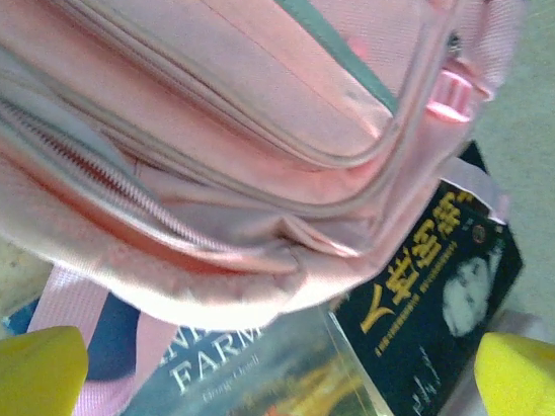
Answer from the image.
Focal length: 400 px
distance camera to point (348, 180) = 20.9cm.
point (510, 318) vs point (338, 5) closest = Point (338, 5).
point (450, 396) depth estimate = 31.4cm.
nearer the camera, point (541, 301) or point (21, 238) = Point (21, 238).
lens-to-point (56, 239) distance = 12.7cm.
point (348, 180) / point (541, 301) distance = 35.7cm.
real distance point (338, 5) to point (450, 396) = 29.8cm.
